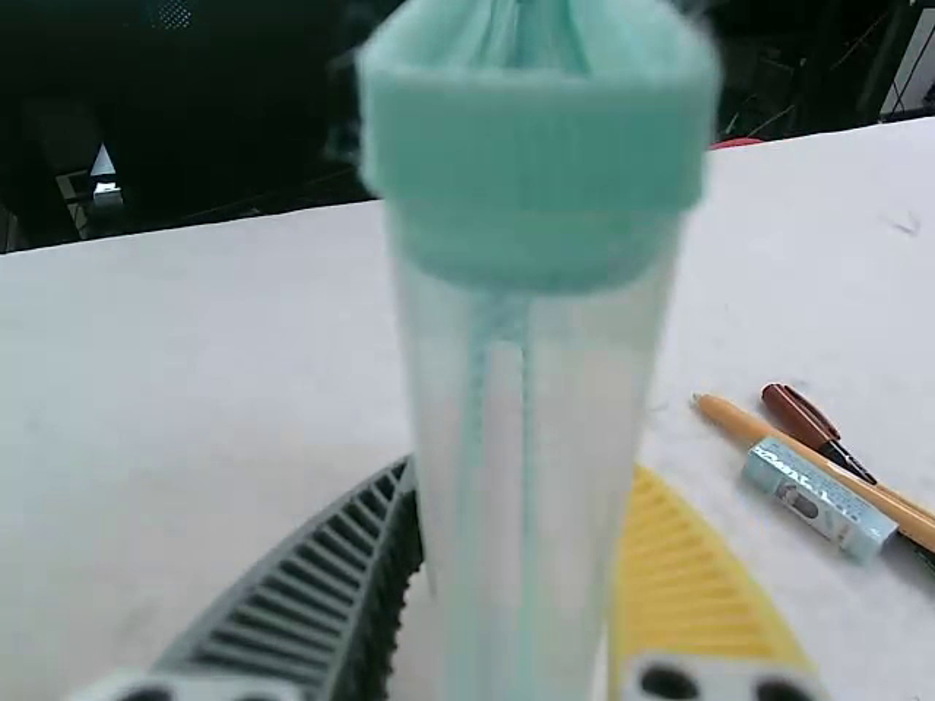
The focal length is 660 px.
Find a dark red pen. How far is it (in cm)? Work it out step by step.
Pixel: (808, 422)
Endpoints: (762, 388), (876, 482)
Size in the image = sqrt((876 - 762)**2 + (482 - 388)**2) = 148 px
Actual size ~ 6.7 cm
Depth = focal length * actual size / size in the image = 660 * 6.7 / 148 = 29.9 cm
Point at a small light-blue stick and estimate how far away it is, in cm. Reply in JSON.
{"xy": [814, 500], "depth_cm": 28.1}
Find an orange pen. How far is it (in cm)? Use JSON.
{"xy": [741, 421], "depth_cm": 32.2}
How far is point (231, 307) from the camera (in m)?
0.407
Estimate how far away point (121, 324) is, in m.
0.393
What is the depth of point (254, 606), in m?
0.090
